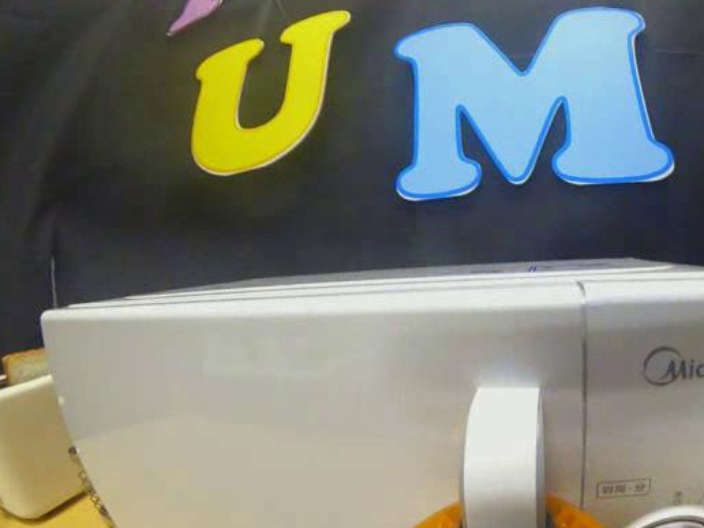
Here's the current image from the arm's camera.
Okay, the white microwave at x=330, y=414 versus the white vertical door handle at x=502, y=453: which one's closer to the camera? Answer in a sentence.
The white vertical door handle is the nearer one.

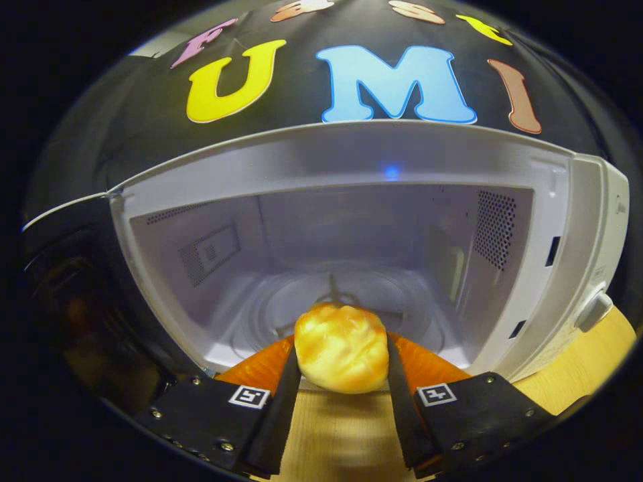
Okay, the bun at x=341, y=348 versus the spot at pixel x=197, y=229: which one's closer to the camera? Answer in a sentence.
The bun at x=341, y=348 is the nearer one.

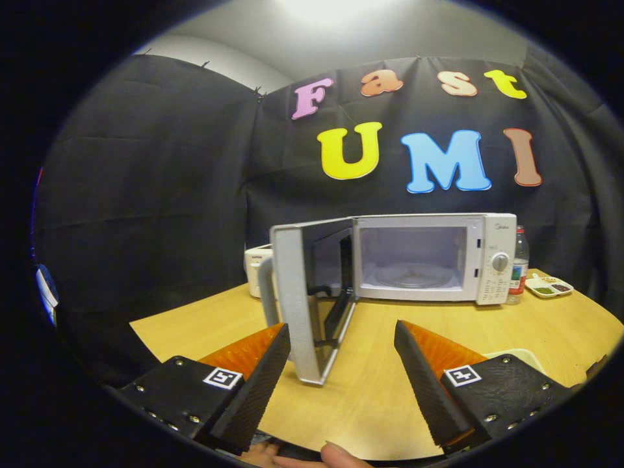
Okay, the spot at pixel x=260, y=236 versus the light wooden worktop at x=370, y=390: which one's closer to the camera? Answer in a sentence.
The light wooden worktop at x=370, y=390 is the nearer one.

